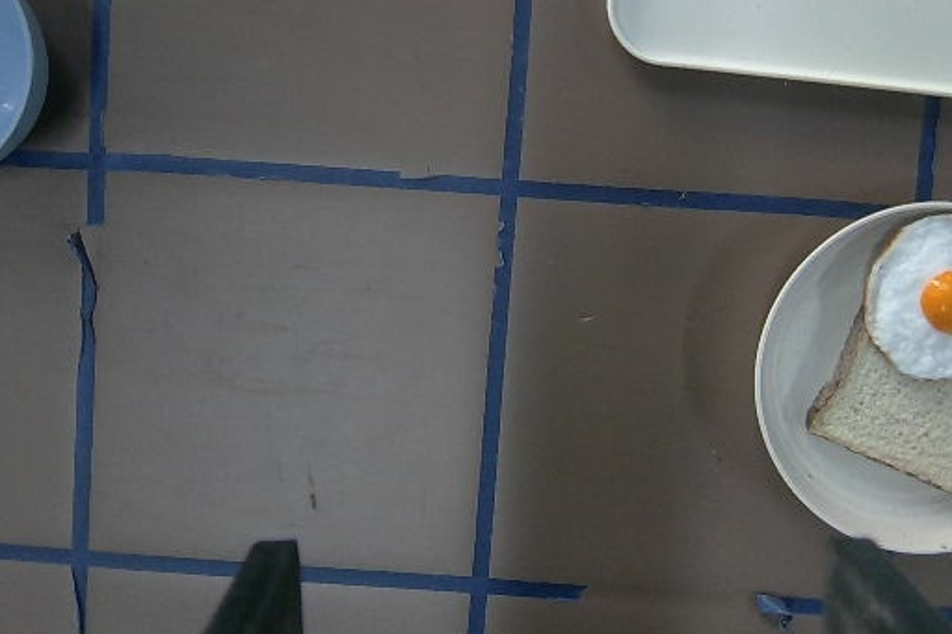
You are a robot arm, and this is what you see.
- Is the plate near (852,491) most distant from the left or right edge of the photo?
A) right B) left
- B
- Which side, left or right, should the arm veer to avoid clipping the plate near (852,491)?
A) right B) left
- B
